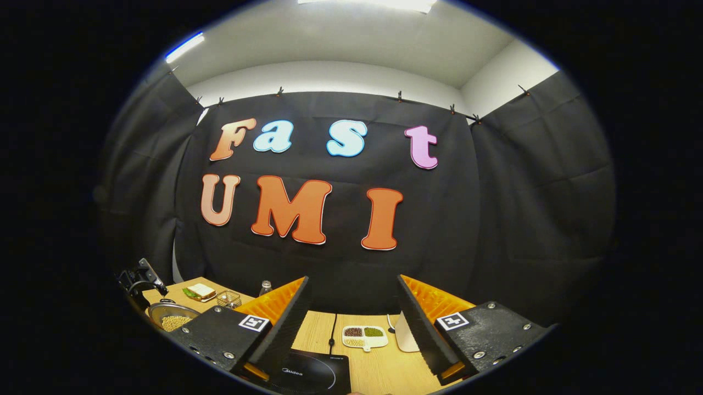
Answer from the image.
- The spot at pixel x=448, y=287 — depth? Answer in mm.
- Estimated at 640 mm.
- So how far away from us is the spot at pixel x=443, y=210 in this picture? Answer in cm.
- The depth is 70.2 cm.
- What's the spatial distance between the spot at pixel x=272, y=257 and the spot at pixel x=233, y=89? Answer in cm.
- Estimated: 196.2 cm.
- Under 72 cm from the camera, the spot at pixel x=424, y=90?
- no
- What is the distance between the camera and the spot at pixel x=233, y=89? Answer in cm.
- Roughly 116.9 cm.
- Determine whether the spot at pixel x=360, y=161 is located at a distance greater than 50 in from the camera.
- no
